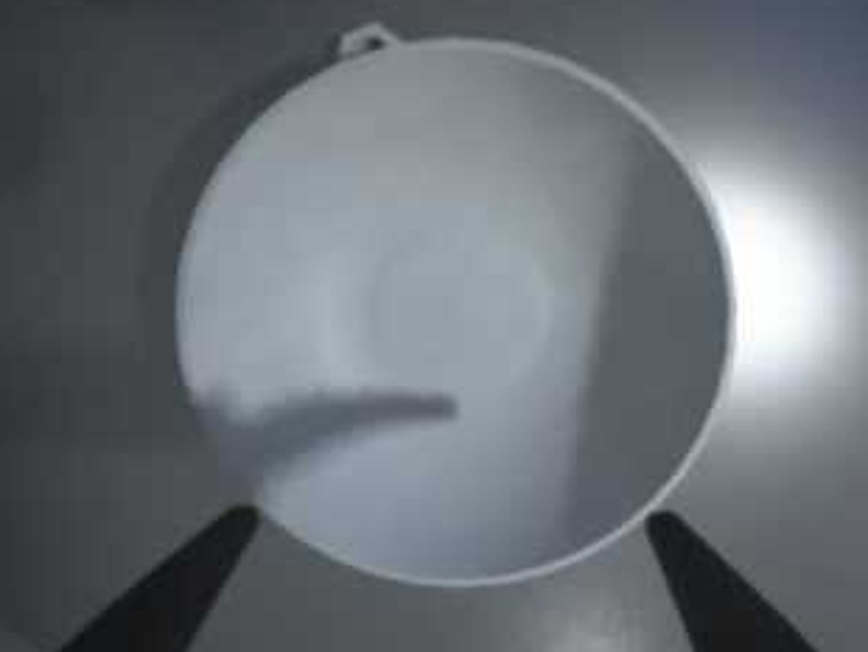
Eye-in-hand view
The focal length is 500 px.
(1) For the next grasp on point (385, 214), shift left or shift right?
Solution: Left
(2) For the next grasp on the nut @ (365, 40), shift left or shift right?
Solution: Left
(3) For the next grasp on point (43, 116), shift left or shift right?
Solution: Left
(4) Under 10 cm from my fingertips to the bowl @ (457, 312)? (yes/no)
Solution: Yes
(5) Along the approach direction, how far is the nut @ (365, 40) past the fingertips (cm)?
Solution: 6.6 cm
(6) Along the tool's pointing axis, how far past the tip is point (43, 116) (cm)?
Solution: 6.8 cm
